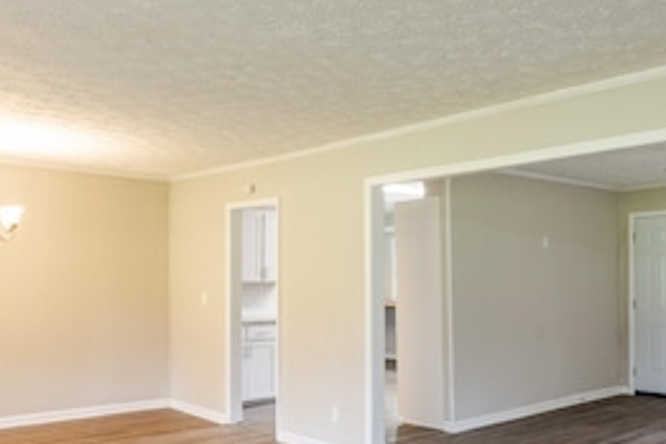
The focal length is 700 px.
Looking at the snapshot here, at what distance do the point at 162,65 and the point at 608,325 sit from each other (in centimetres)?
626

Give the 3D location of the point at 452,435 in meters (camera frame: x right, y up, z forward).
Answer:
(1.14, -1.99, 6.25)

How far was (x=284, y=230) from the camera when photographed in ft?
21.2

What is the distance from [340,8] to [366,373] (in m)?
3.23

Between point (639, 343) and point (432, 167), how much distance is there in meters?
4.82

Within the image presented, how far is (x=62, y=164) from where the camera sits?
7318 millimetres

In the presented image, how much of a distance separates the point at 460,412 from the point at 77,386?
3.96 m

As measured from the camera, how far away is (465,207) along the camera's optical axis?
6708 mm

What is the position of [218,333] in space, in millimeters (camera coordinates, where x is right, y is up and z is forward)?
(-1134, -1176, 7340)

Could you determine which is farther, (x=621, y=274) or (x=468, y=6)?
(x=621, y=274)

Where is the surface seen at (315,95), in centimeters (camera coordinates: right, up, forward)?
(-7, 74, 442)

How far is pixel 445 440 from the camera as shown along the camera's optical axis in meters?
6.05

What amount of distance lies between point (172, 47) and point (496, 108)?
2.01m

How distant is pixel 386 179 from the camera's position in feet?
17.6

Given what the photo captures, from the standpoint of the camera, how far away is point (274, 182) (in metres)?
6.63

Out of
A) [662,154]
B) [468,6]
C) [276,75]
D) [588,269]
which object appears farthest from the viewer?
[588,269]

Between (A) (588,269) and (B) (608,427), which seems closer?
(B) (608,427)

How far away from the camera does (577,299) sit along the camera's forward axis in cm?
768

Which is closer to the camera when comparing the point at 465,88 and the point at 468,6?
the point at 468,6

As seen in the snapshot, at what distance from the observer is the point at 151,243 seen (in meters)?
8.10

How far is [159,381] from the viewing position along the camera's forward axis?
803 centimetres

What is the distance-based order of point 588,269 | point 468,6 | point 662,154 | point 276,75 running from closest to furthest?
point 468,6 → point 276,75 → point 662,154 → point 588,269

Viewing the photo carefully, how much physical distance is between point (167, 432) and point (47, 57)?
3.99 meters
